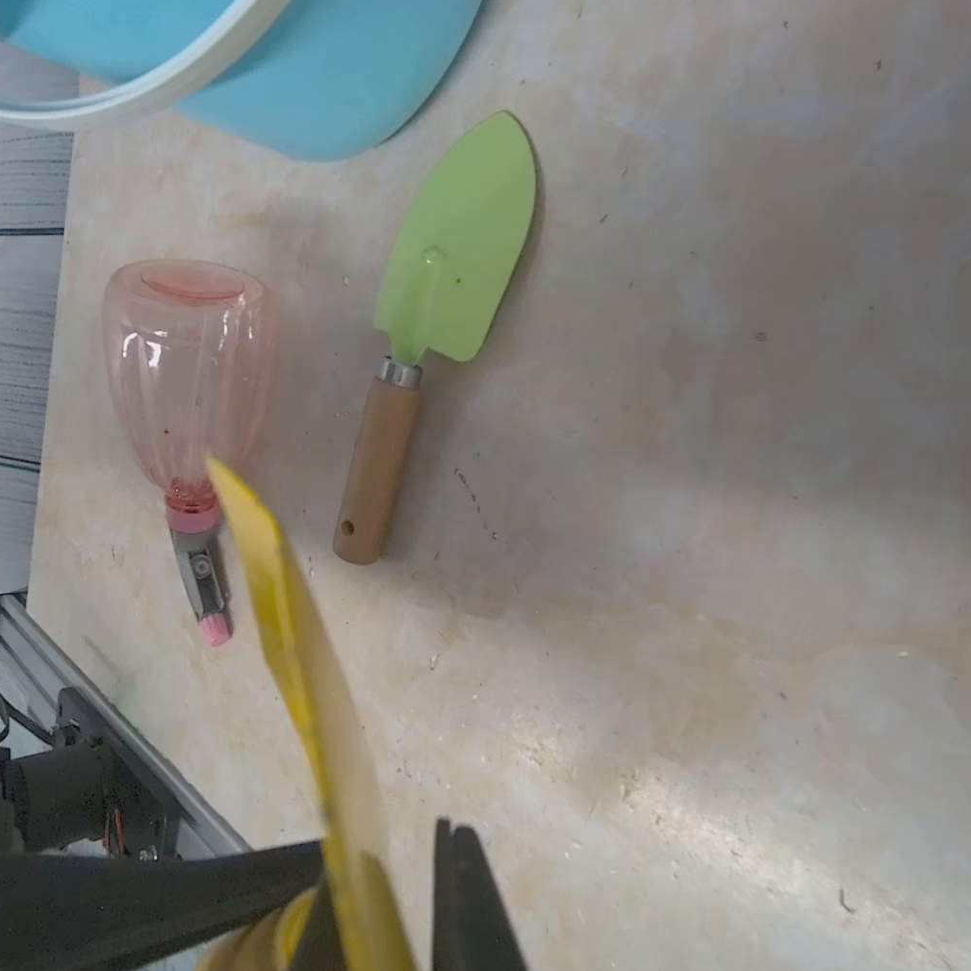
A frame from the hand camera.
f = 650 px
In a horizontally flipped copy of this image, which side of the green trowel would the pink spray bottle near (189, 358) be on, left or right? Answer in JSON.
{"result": "right"}

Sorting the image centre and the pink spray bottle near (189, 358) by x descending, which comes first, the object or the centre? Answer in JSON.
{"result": "the centre"}

